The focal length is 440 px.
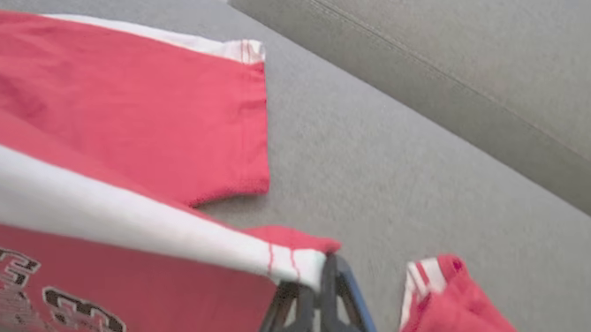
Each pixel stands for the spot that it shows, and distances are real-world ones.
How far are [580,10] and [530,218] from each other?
36.9cm

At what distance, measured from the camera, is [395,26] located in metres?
0.49

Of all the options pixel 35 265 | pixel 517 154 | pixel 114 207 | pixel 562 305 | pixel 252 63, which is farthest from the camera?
pixel 517 154

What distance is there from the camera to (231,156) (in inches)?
11.09

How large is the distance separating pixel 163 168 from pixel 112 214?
0.544ft

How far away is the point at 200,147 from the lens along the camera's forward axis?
284 mm

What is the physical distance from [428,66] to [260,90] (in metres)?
0.23

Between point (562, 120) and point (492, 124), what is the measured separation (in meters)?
0.07

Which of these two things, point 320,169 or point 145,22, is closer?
point 320,169

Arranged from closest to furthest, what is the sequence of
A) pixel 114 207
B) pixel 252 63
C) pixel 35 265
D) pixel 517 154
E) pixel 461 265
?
pixel 114 207 < pixel 35 265 < pixel 461 265 < pixel 252 63 < pixel 517 154

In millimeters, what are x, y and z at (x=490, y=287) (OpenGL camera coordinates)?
(129, -79, -274)

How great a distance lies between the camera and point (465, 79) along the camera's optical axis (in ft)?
1.53

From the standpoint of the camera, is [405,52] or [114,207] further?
[405,52]

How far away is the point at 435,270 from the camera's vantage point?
0.24m

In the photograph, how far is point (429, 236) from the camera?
0.29 m

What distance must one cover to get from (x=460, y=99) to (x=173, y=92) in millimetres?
302

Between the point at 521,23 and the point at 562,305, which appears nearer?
the point at 562,305

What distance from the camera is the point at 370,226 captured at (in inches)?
11.04

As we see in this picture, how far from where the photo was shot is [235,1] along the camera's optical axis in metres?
0.55

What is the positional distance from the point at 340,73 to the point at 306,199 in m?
0.15

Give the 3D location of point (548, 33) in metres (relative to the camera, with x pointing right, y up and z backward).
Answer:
(0.288, 0.150, -0.508)

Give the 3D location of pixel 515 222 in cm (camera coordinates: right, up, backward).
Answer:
(16.6, -4.2, -32.0)

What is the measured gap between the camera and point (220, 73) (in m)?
0.33
